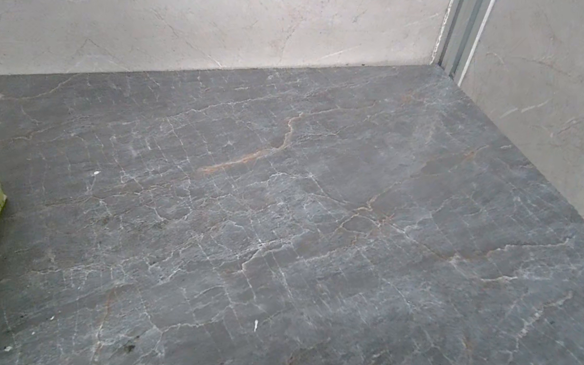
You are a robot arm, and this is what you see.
What depth does the camera see pixel (96, 248) at (m)? -> 0.227
Distance of pixel (80, 234) from the lens (m)? -> 0.234
Looking at this photo, what's the depth of pixel (112, 346) (m)? -> 0.183
Pixel (113, 74) is how far from pixel (337, 282) (m)? -> 0.324
Tell me the distance from the viewpoint to pixel (113, 74). (Unit: m) -> 0.385
Is pixel (374, 315) nearer to the point the photo was taken from than pixel (157, 60)? -> yes
Estimate the distance between the camera and pixel (337, 282). (Unit: m) -> 0.221
